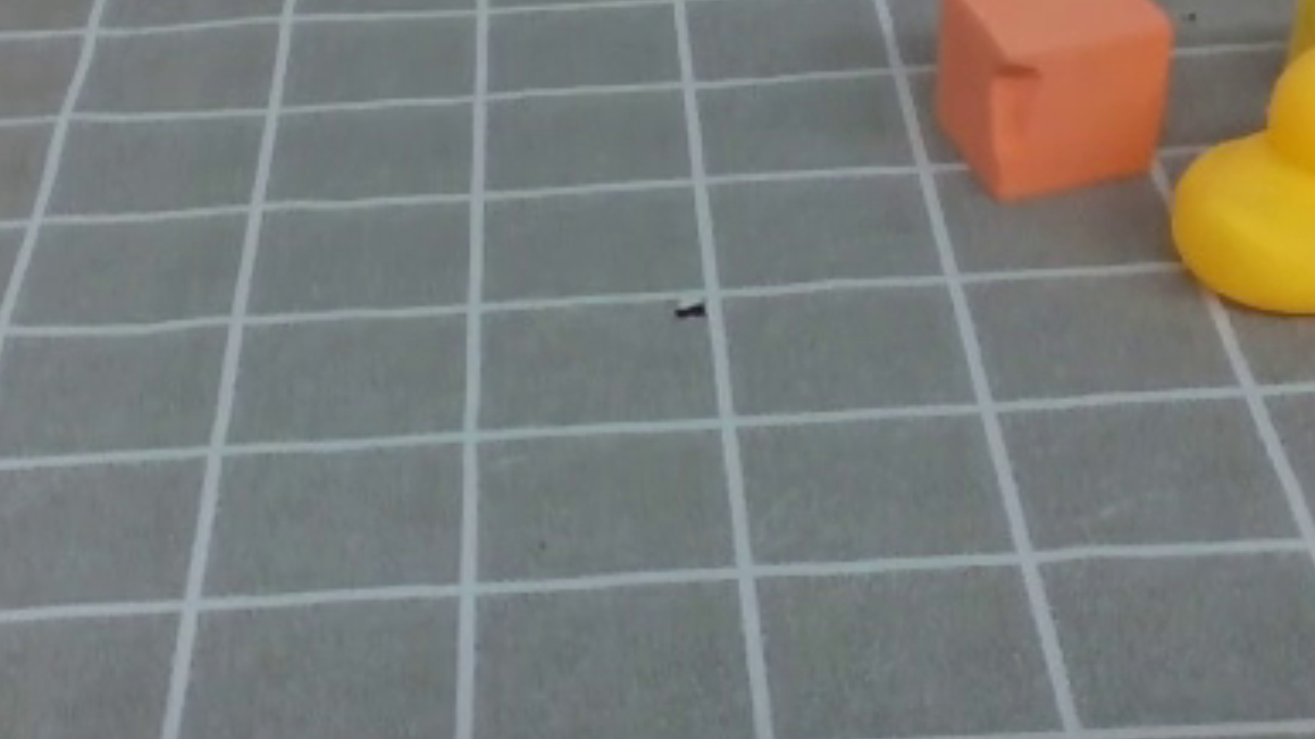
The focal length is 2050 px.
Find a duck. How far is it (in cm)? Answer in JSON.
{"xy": [1299, 219], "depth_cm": 39.6}
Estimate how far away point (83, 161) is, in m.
0.482
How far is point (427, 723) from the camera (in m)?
0.345
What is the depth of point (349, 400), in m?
0.410
